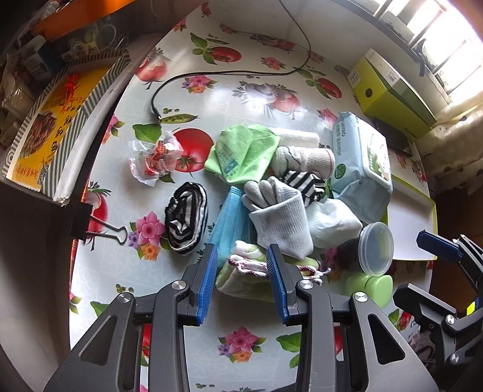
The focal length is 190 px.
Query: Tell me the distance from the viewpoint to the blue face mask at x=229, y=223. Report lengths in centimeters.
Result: Approx. 18.7 centimeters.
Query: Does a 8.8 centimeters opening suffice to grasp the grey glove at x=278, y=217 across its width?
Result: Yes.
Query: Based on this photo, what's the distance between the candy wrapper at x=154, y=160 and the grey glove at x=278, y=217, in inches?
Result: Approx. 6.0 inches.
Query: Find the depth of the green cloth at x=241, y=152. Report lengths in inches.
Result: Approx. 8.2 inches.
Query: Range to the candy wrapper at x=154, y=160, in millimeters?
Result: Approx. 199 millimeters.
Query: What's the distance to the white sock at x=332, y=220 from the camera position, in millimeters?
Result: Approx. 191 millimeters.
